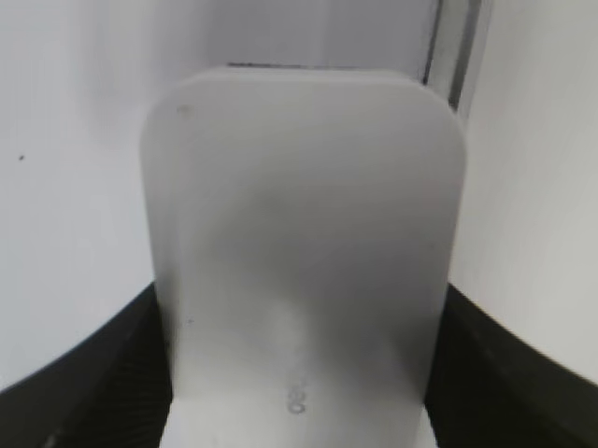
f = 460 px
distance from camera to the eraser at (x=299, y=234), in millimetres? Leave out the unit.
94

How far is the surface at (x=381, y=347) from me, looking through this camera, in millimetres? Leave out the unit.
103

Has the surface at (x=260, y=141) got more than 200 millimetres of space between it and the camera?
No.

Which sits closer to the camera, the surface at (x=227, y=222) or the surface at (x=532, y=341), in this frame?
surface at (x=227, y=222)

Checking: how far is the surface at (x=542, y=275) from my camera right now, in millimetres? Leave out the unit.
218

